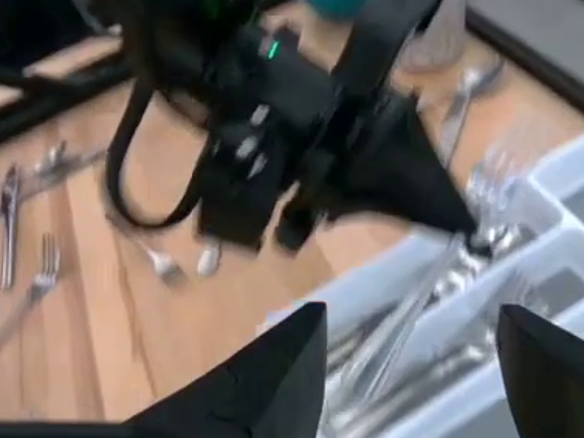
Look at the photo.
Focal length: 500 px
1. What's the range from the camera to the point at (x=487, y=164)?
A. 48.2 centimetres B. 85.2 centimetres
A
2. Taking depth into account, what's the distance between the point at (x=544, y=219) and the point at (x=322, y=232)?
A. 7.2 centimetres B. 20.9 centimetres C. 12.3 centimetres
B
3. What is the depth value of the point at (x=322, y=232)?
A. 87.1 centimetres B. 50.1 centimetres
B
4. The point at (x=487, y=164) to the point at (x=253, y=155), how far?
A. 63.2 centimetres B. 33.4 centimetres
B
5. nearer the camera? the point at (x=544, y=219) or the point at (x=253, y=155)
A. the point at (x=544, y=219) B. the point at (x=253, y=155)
B
